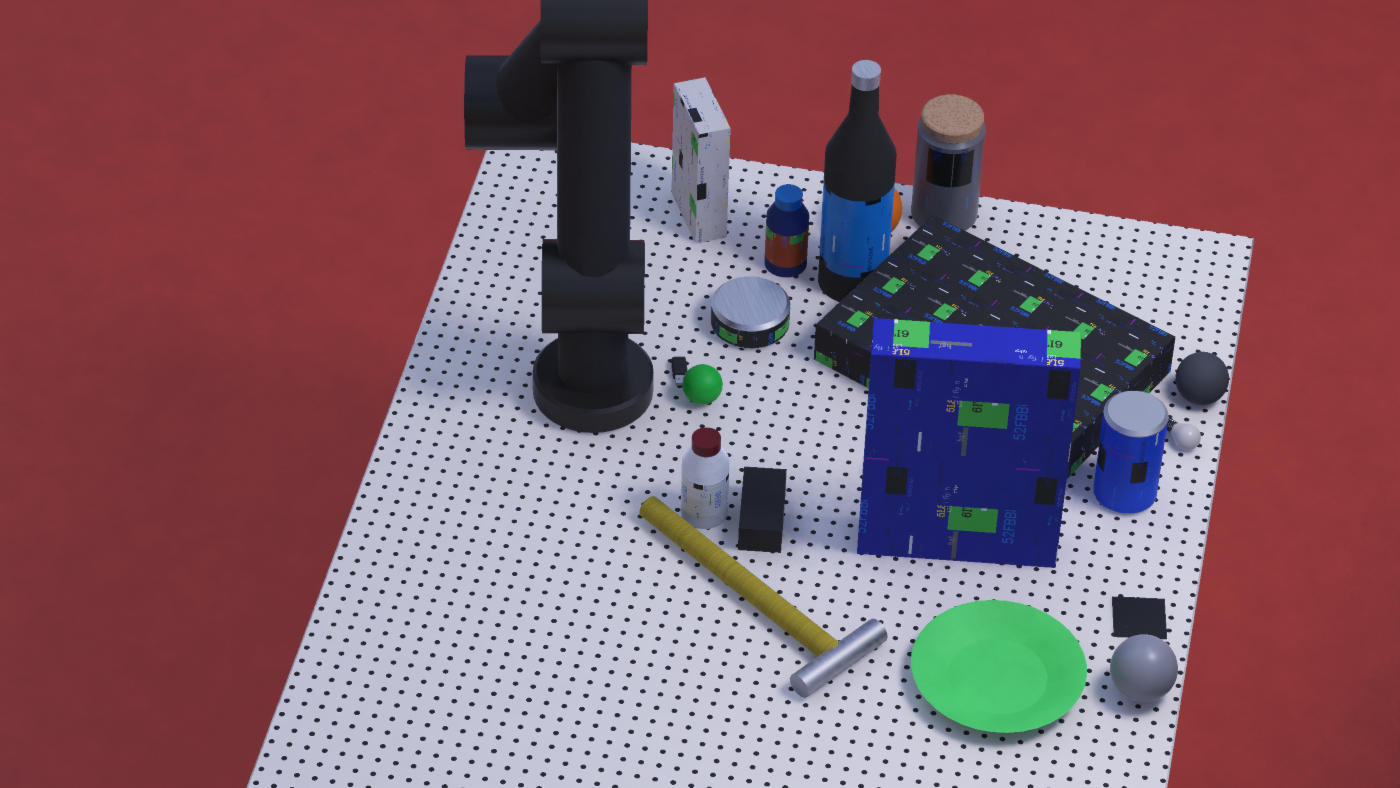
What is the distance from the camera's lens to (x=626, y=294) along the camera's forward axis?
398.6 cm

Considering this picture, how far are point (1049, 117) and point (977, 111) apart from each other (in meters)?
1.260

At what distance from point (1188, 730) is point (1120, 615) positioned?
0.804 meters

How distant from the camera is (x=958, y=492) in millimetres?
3907

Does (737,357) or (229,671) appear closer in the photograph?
(737,357)

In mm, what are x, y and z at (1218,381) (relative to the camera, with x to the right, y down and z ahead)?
(546, -13, 4110)

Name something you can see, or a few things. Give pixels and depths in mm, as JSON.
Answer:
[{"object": "jar", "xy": [948, 161], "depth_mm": 4244}, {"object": "bottle", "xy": [705, 480], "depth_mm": 3952}]

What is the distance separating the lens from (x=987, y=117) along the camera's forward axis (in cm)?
548.8

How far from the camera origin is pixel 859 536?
3.963 metres

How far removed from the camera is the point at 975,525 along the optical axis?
12.921ft

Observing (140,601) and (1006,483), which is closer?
(1006,483)

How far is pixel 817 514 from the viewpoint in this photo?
4.021m

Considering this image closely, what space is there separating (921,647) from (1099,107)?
5.899 ft

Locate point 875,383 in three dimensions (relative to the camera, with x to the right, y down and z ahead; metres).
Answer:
(0.171, -0.010, 3.809)

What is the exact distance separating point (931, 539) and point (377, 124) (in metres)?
1.723

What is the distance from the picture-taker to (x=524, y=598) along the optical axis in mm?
3930

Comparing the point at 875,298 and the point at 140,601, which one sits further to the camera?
the point at 140,601

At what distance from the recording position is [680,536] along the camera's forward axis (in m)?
3.966
